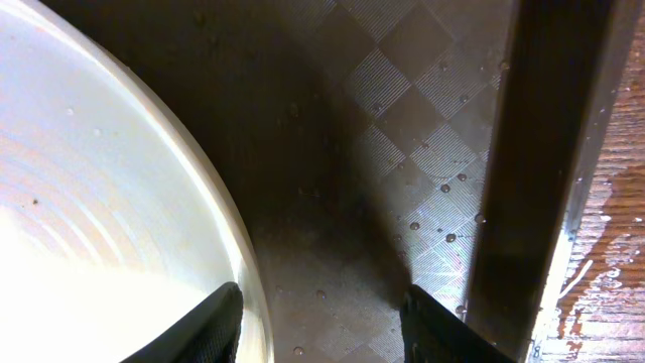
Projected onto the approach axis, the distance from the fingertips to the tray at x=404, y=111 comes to 0.4 in.
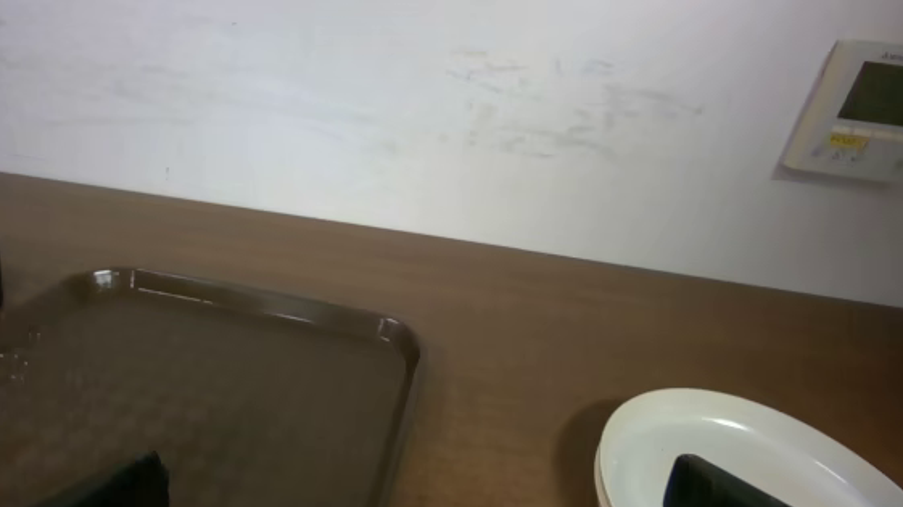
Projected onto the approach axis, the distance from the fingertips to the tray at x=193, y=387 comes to 8.7 in.
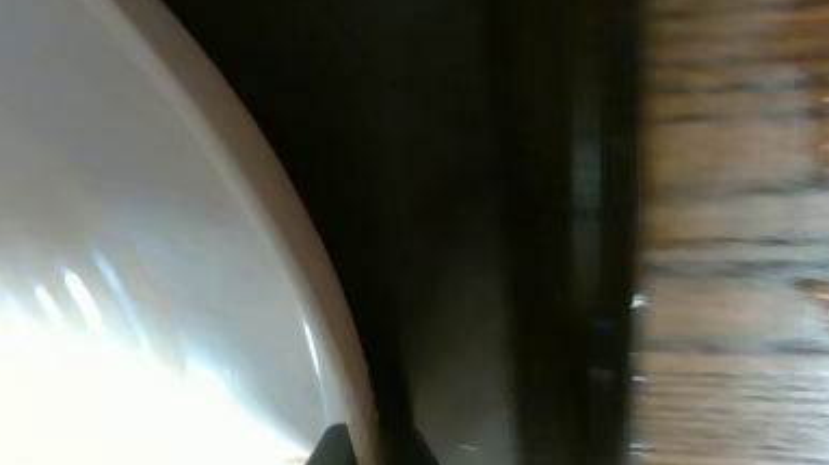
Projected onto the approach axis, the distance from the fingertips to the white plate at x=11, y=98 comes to 0.9 in.
